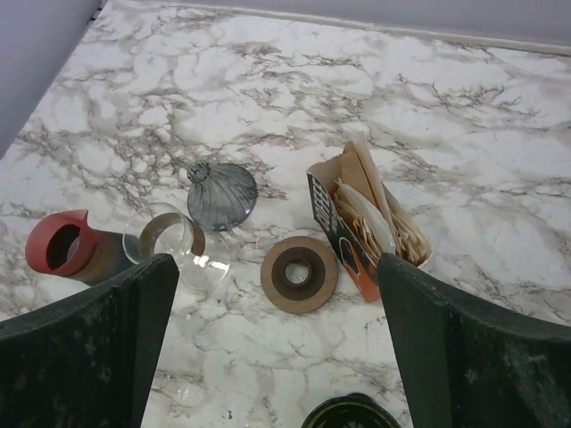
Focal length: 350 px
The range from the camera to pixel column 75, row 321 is 8.0 cm.
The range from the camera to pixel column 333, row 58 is 57.6 cm.
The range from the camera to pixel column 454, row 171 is 47.1 cm.
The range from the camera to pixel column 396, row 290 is 12.2 cm.
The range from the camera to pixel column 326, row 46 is 58.7 cm.
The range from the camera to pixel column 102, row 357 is 9.1 cm.
